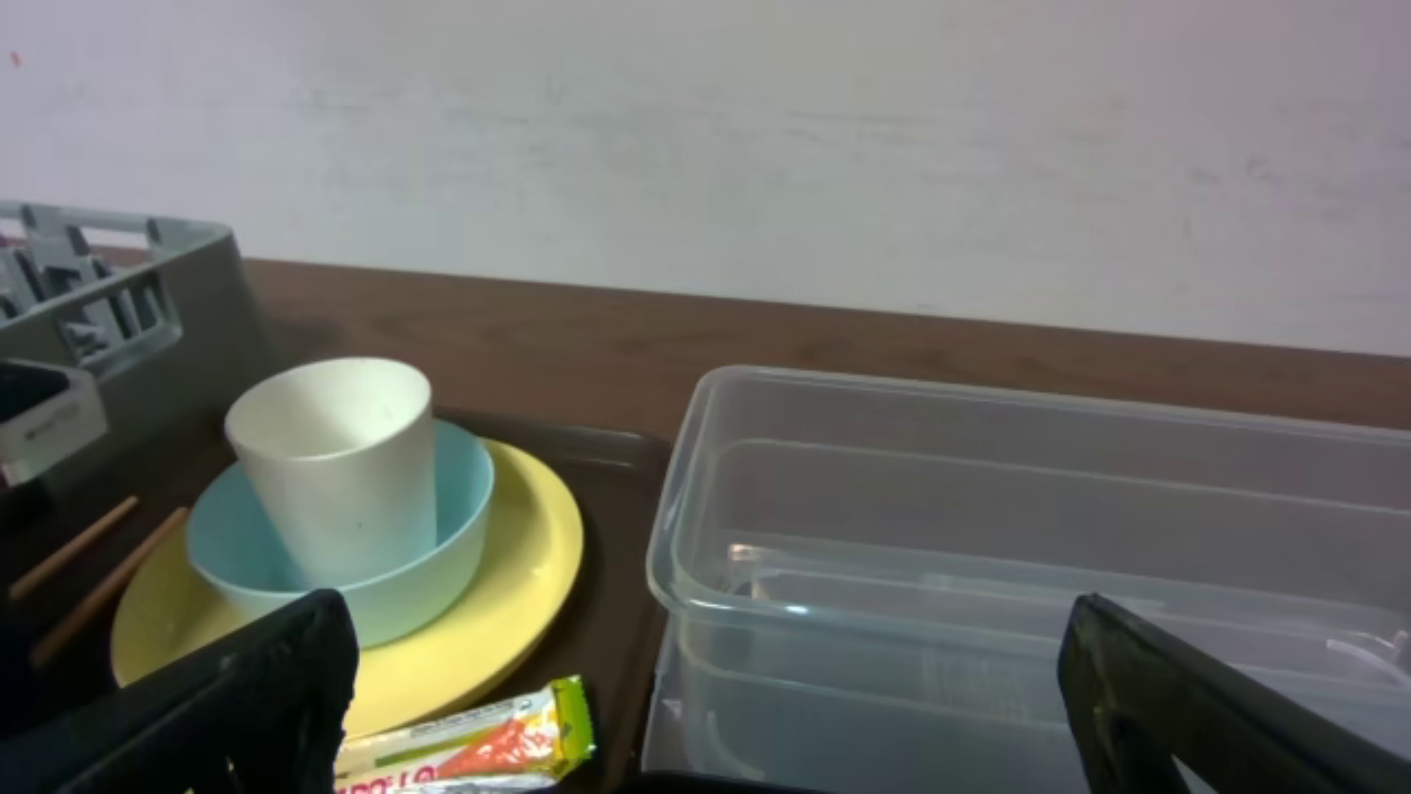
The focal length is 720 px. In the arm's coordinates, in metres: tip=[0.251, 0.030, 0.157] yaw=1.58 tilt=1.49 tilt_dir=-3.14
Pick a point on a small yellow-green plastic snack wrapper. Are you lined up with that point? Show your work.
Small yellow-green plastic snack wrapper: pixel (508, 746)
Going straight down, the gripper lands: below the image
Offset right in the image ≈ -0.066 m
Offset up in the image ≈ 0.086 m
Image right, in the arm's axes = (cos(yaw), sin(yaw)) = (cos(1.58), sin(1.58)) = (-0.009, 1.000)
Image up, in the arm's axes = (-sin(yaw), cos(yaw)) = (-1.000, -0.009)
Move = offset right × image right + offset up × image up = -0.066 × (-0.009, 1.000) + 0.086 × (-1.000, -0.009) = (-0.085, -0.067) m
Target = tip + move = (0.251, 0.030) + (-0.085, -0.067) = (0.166, -0.037) m
Length of the move = √((-0.085)² + (-0.067)²) = 0.108 m
Lined up (within 0.02 m)? 0.108 ≥ 0.02, so no
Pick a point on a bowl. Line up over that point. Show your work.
Bowl: pixel (237, 552)
Going straight down, the gripper lands: below the image
Offset right in the image ≈ -0.189 m
Offset up in the image ≈ 0.153 m
Image right, in the arm's axes = (cos(yaw), sin(yaw)) = (cos(1.58), sin(1.58)) = (-0.009, 1.000)
Image up, in the arm's axes = (-sin(yaw), cos(yaw)) = (-1.000, -0.009)
Move = offset right × image right + offset up × image up = -0.189 × (-0.009, 1.000) + 0.153 × (-1.000, -0.009) = (-0.151, -0.190) m
Target = tip + move = (0.251, 0.030) + (-0.151, -0.190) = (0.100, -0.160) m
Length of the move = √((-0.151)² + (-0.190)²) = 0.243 m
Already lined up (within 0.02 m)? 0.243 ≥ 0.02, so no
